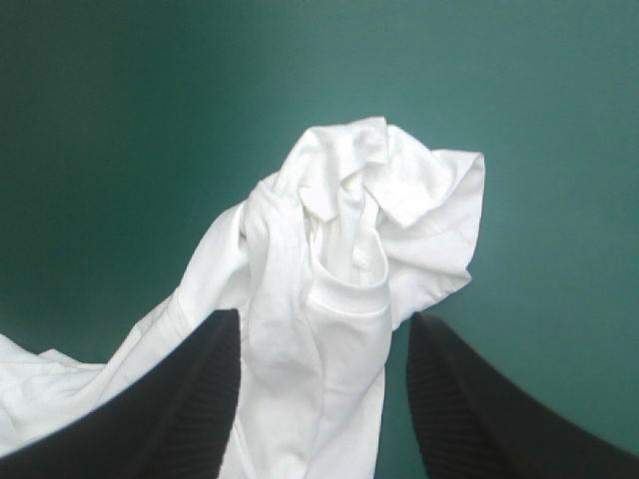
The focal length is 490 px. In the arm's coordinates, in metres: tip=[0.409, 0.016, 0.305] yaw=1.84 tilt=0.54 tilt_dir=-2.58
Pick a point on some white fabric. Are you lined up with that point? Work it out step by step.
White fabric: pixel (355, 237)
Going straight down, the gripper lands at: (370, 314)
Offset right in the image: about -0.010 m
Offset up in the image: about 0.050 m
Image right, in the arm's axes = (cos(yaw), sin(yaw)) = (cos(1.84), sin(1.84)) = (-0.266, 0.964)
Image up, in the arm's axes = (-sin(yaw), cos(yaw)) = (-0.964, -0.266)
Move = offset right * image right + offset up * image up = -0.010 * (-0.266, 0.964) + 0.050 * (-0.964, -0.266) = (-0.046, -0.023) m
Goal = tip + move = (0.409, 0.016) + (-0.046, -0.023) = (0.363, -0.007) m
Distance to move = sqrt((-0.046)^2 + (-0.023)^2) = 0.051 m
Lined up (within 0.02 m)? 0.051 >= 0.02, so no
